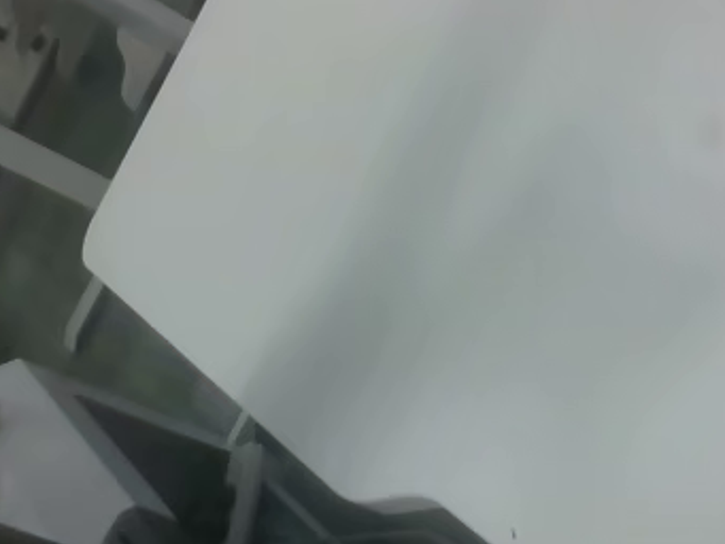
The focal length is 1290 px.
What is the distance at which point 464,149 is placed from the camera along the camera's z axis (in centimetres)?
59.1

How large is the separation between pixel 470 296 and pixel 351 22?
0.752ft

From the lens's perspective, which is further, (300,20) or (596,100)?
(300,20)

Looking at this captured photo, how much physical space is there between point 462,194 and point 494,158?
0.022 m

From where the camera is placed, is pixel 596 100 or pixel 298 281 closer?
pixel 596 100

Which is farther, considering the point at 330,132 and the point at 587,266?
the point at 330,132

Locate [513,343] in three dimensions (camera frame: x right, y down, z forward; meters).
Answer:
(0.060, 0.028, 0.516)

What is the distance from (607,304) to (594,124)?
0.086 m

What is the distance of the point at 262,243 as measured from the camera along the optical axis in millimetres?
698

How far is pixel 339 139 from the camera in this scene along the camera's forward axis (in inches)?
26.68

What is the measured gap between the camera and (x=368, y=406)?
0.573 metres

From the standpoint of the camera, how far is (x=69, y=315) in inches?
109.44

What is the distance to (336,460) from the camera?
57.6 centimetres

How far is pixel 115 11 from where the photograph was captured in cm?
235.0

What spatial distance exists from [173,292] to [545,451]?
332 millimetres

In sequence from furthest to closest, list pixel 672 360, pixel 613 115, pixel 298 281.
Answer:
pixel 298 281, pixel 613 115, pixel 672 360

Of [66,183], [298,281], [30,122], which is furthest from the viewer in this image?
[30,122]

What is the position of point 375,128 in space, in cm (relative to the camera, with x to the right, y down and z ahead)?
(0.6, -7.2, 65.4)

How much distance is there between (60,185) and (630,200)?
2.200m

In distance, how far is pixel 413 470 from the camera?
534 millimetres

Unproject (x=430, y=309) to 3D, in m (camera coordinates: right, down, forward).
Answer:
(0.030, 0.016, 0.566)

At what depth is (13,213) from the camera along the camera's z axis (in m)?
3.252

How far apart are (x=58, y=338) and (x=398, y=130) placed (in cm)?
224.7
